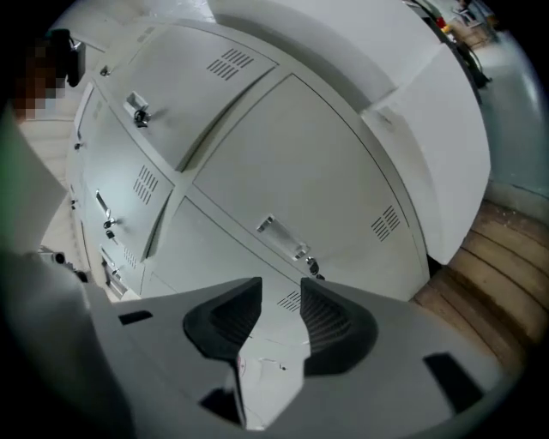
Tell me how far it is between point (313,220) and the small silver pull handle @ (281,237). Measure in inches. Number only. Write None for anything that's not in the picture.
3

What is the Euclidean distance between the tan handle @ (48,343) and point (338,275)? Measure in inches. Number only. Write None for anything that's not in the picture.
None

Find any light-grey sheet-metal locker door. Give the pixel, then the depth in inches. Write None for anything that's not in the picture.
(292,163), 8 inches

